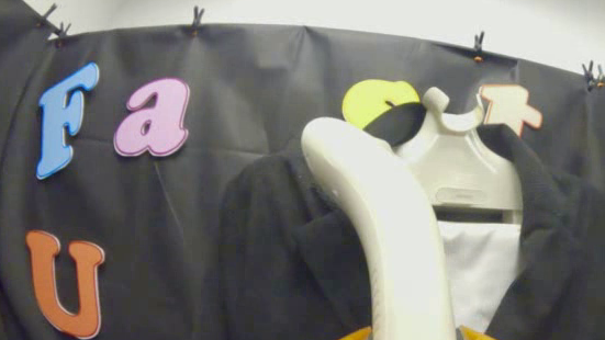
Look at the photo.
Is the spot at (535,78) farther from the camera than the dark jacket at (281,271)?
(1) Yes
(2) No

1

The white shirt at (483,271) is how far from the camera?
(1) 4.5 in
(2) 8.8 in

2

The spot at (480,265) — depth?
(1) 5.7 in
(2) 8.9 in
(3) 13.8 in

2

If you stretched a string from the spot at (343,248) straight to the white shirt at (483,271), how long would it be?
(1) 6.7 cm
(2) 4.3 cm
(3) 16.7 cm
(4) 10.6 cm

4

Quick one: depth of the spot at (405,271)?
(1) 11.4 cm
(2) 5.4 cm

1

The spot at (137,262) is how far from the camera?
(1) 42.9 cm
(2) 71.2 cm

2

